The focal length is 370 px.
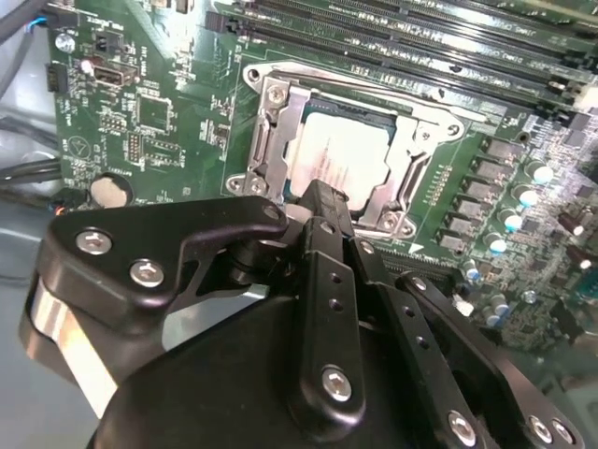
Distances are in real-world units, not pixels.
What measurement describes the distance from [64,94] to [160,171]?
59mm

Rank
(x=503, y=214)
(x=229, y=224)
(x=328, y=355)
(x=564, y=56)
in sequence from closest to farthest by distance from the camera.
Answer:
(x=328, y=355), (x=229, y=224), (x=564, y=56), (x=503, y=214)

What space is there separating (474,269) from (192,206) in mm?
163

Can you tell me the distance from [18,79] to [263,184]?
14.4 cm

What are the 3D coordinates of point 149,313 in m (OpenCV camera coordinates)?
(-0.027, 0.016, 0.066)

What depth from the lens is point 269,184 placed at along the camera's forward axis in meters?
0.187

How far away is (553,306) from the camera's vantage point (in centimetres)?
21.5

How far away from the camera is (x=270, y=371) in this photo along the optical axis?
0.223 feet

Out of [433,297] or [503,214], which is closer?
[433,297]

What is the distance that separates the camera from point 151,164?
0.643 ft

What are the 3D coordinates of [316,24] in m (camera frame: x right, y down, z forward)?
(0.008, -0.083, 0.154)

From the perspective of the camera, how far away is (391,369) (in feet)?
0.266

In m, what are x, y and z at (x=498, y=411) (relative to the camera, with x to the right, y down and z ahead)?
(0.046, 0.043, 0.084)

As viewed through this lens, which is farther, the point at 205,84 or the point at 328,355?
the point at 205,84

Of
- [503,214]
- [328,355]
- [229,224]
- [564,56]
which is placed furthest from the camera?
[503,214]

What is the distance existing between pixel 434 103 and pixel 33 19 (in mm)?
169

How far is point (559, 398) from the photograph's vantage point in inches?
7.21

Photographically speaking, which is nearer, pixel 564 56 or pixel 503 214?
pixel 564 56

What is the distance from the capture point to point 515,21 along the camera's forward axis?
146mm

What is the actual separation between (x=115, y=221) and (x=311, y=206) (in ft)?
0.269

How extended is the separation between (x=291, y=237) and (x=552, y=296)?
0.597 ft

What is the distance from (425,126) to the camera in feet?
0.547

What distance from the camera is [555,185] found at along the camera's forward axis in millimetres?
179
